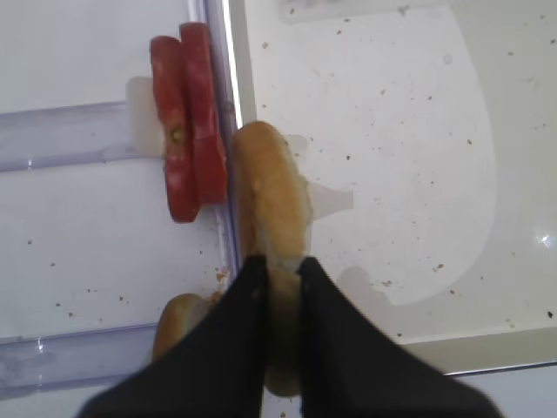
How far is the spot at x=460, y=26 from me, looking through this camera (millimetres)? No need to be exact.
~253 mm.
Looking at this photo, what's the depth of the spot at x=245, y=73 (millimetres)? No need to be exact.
~256 mm.
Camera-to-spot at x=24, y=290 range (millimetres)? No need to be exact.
~268 mm.
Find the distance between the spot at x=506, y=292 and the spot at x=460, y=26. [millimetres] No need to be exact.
~164 mm.
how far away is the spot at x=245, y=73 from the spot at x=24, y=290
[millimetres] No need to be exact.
~192 mm.
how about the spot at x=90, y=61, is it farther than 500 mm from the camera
No.
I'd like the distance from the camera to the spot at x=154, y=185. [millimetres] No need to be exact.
~263 mm.
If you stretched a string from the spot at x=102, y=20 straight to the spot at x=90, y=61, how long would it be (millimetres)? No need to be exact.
~25 mm.
